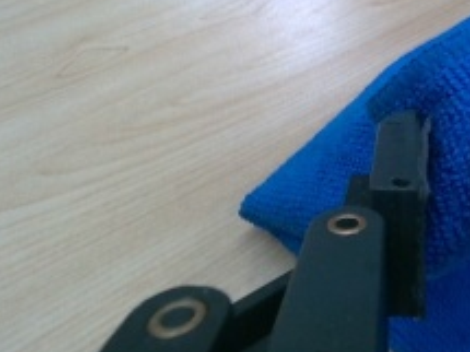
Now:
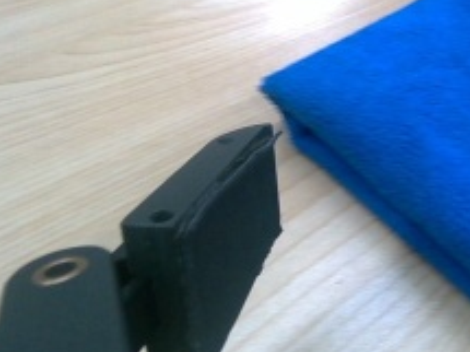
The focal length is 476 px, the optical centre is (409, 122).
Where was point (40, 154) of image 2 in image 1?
[7, 309]
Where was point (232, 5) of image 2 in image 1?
[223, 97]
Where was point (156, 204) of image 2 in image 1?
on the gripper
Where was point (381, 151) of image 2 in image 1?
hidden
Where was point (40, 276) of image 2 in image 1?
on the gripper
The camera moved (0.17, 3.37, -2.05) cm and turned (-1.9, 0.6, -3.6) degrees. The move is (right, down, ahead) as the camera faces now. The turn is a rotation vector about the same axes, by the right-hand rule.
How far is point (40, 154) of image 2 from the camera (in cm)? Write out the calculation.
Match in image 1: (7, 309)
Lens distortion: too large to triangulate
Depth by eye: about 16.5 cm
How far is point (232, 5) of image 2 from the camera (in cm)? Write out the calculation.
Match in image 1: (223, 97)
Lens distortion: small
Corrected for the turn = (223, 97) rotated by (1.9, -0.6, 3.6) degrees = (219, 69)
Parallax in y = 69 - 5 = 64 px
Pixels from centre = 69 - 122 = -53 px
Depth = (focal length * move down - pixels from centre * move ahead) / parallax = (476 * 3.37 - (-53) * (-2.05)) / 64 = (1604.12 - 108.65) / 64 = 1495.47 / 64 = 23.4 cm
